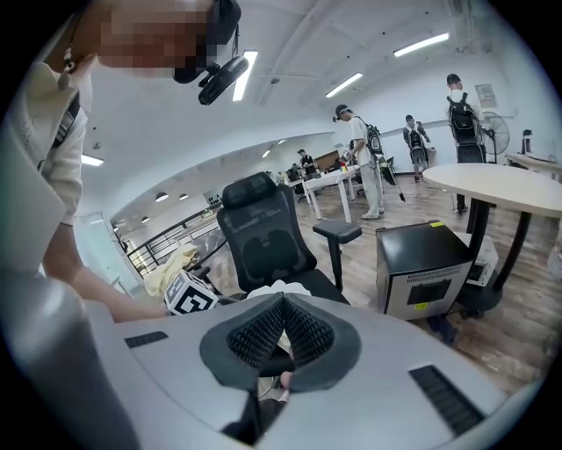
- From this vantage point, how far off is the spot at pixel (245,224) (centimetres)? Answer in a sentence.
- The spot at pixel (245,224) sits 87.2 cm from the camera.
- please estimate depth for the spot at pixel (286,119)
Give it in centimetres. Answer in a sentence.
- The camera is separated from the spot at pixel (286,119) by 388.4 cm.
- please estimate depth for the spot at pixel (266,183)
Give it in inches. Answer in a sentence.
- The spot at pixel (266,183) has a depth from the camera of 33.7 in.
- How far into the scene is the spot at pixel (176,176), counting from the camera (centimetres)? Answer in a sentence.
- From the lens, the spot at pixel (176,176) is about 308.3 cm away.
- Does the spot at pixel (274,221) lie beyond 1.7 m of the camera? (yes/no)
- no
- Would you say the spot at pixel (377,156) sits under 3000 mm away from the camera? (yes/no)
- yes
